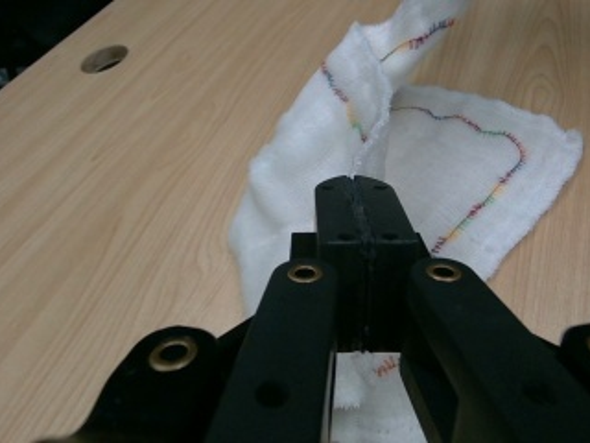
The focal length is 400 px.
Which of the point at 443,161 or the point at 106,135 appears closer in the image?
the point at 443,161

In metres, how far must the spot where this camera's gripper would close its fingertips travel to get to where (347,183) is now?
0.028

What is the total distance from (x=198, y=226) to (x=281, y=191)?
0.064 metres

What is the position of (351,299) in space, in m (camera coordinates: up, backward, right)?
(-0.017, -0.088, 0.013)

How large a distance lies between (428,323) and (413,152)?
20.3 cm

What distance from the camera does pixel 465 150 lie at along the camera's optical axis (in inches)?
9.61

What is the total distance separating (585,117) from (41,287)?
0.355m

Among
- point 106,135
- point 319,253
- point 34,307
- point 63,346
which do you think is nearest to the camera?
point 319,253

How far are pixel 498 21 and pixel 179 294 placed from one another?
0.328 metres

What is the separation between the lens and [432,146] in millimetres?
253

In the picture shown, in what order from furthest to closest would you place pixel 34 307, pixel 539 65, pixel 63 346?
pixel 539 65, pixel 34 307, pixel 63 346

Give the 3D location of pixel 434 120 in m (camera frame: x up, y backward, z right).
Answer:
(0.069, -0.267, 0.095)

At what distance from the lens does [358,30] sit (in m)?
0.209

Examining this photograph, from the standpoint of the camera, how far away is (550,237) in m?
0.199

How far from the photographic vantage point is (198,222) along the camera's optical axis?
0.257 m

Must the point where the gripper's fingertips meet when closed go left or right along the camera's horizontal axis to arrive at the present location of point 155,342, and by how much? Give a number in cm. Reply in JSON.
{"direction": "left", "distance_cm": 4.0}

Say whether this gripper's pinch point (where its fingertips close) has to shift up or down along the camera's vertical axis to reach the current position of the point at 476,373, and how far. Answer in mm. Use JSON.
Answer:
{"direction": "down", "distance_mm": 18}

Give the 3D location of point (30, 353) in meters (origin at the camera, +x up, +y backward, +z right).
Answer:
(-0.071, -0.226, -0.142)

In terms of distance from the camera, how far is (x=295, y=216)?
0.220 meters

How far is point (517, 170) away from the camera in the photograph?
0.742ft

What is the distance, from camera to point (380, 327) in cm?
9.0

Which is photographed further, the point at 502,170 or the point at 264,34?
the point at 264,34

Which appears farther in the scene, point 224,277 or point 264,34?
point 264,34

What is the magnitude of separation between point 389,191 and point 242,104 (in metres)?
0.228

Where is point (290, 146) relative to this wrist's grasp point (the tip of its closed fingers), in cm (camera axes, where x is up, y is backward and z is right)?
(4.3, -11.0, -2.0)

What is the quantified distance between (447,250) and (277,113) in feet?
0.551

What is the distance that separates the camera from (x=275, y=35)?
0.377 m
